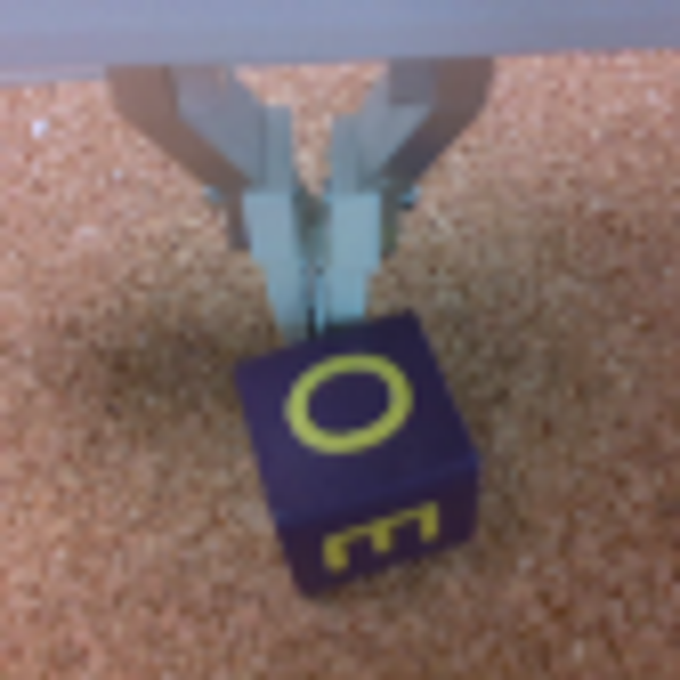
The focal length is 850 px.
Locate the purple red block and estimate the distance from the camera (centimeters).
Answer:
(352, 449), 14.0 centimeters

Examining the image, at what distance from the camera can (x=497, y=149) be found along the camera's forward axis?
0.740 feet

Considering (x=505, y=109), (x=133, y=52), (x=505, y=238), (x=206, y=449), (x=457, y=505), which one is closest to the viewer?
(x=133, y=52)

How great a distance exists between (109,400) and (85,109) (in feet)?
0.341

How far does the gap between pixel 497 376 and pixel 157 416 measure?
0.074 meters

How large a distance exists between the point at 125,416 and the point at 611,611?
106 millimetres

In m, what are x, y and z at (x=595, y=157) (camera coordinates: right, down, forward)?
(0.063, -0.047, 0.220)

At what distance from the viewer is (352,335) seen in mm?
152

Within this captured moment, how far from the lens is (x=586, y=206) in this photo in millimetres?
210

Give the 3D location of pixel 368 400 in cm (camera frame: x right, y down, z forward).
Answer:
(0.3, 1.0, 14.4)

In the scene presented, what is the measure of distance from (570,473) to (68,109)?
177 millimetres

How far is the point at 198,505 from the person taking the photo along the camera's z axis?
0.171m

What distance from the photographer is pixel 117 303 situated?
0.673ft

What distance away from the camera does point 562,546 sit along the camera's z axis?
15.9 cm

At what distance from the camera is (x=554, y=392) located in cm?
17.9

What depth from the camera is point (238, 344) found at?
0.637 ft

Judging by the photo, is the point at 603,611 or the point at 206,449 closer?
the point at 603,611

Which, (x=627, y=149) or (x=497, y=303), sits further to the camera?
(x=627, y=149)
